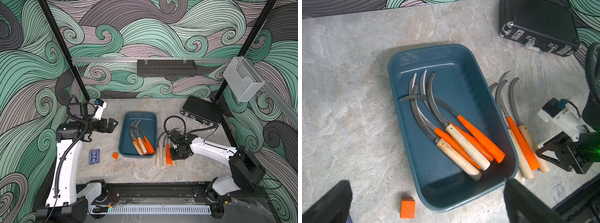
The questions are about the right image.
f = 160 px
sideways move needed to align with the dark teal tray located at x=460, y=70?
right: 10.3 centimeters
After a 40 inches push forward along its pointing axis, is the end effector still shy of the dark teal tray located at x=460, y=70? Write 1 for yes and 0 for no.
0
